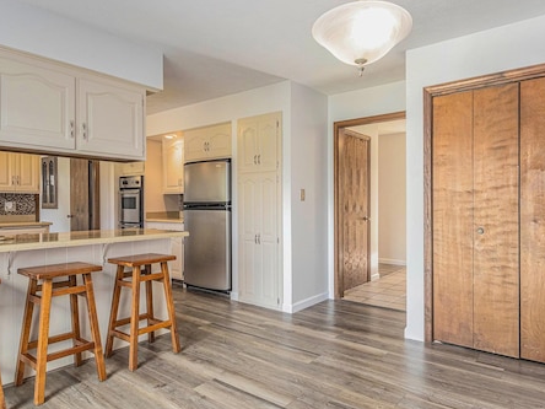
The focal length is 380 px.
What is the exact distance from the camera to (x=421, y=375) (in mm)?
2491

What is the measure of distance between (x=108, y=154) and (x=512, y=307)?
10.8 ft

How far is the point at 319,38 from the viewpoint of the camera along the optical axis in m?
1.60

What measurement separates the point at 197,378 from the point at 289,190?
2.09 metres

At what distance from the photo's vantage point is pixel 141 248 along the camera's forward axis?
3.19 meters

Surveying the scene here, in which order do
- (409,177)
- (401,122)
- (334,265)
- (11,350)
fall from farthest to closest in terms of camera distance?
(401,122) > (334,265) > (409,177) > (11,350)

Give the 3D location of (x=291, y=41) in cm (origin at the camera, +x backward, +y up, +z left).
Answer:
(-295, 128, -15)

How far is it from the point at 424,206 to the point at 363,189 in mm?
2072

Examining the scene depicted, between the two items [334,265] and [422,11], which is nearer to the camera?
[422,11]

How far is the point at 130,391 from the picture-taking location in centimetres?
233

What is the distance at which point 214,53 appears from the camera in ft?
10.5

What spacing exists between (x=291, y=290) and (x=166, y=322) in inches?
59.3

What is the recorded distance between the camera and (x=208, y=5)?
2.42m

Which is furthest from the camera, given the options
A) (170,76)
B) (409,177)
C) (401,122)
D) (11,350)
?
(401,122)

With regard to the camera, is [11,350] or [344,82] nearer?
[11,350]

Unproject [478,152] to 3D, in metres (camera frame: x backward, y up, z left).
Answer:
(-2.81, 0.39, -1.56)

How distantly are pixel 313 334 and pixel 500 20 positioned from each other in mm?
2832

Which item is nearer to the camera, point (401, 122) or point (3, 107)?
point (3, 107)

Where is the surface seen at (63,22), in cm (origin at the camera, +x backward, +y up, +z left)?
(-264, 126, 144)

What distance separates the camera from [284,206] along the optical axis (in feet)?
13.3

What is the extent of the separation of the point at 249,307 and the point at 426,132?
2585 mm

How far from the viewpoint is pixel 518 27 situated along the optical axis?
8.60 ft

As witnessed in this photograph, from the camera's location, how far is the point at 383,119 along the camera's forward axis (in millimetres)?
4061
